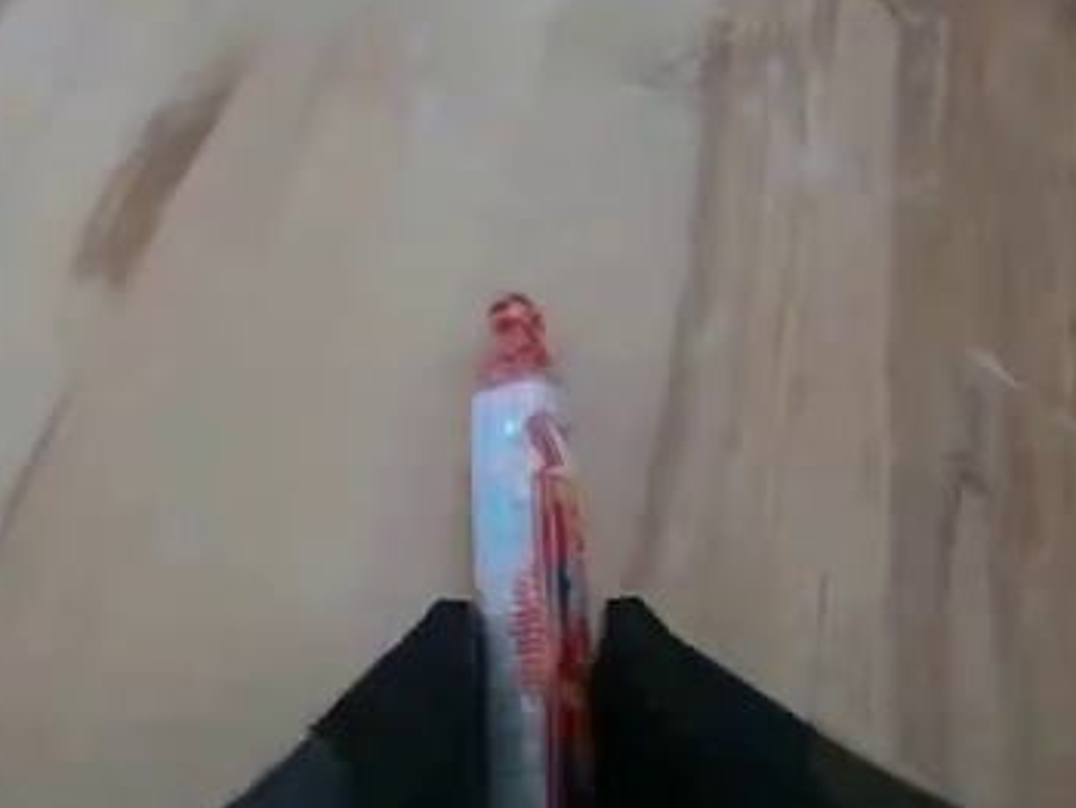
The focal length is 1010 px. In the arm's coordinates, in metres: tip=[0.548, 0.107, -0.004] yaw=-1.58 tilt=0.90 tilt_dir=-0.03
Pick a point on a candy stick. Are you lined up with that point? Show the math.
Candy stick: at (522, 541)
Going straight down, the gripper lands at: (539, 650)
Gap right in the image ≈ -0.003 m
Gap up in the image ≈ 0.004 m
Image right, in the arm's axes = (cos(yaw), sin(yaw)) = (cos(-1.58), sin(-1.58)) = (-0.009, -1.000)
Image up, in the arm's axes = (-sin(yaw), cos(yaw)) = (1.000, -0.009)
Move = gap right × image right + gap up × image up = -0.003 × (-0.009, -1.000) + 0.004 × (1.000, -0.009) = (0.004, 0.003) m
Target = tip + move = (0.548, 0.107) + (0.004, 0.003) = (0.552, 0.110) m
Distance to move = √(0.004² + 0.003²) = 0.005 m
Lined up (within 0.02 m)? 0.005 < 0.02, so yes
